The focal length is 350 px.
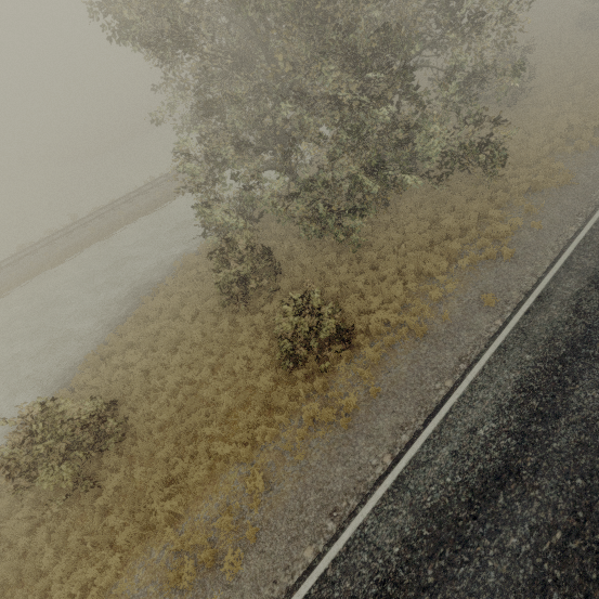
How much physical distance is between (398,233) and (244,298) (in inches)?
320

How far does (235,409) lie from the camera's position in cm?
1225

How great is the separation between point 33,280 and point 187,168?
20927 millimetres

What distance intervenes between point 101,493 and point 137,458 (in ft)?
4.56

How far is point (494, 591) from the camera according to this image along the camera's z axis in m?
6.85

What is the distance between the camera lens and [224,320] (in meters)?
15.1

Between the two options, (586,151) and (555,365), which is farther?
(586,151)

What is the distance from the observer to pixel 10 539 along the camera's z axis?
435 inches

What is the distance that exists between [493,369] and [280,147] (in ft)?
34.1

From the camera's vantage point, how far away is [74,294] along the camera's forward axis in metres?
22.5

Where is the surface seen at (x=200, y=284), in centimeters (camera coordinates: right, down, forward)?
(-522, -80, 1839)

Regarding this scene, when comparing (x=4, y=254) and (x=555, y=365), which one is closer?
(x=555, y=365)

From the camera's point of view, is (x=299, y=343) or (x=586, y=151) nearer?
(x=299, y=343)

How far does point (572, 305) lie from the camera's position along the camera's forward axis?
10.9 meters

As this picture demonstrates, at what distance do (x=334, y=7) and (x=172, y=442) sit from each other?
15007 mm

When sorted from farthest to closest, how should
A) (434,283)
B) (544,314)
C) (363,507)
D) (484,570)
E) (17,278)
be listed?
(17,278) > (434,283) > (544,314) > (363,507) > (484,570)

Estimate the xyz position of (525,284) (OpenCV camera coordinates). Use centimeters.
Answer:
(808, -54, 1230)

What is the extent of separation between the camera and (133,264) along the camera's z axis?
23052mm

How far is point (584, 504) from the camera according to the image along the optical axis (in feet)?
24.2

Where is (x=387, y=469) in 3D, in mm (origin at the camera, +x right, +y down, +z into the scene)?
(2315, 4484, 9201)

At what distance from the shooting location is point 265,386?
12.3 metres

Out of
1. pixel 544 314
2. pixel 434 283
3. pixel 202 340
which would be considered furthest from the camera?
pixel 202 340
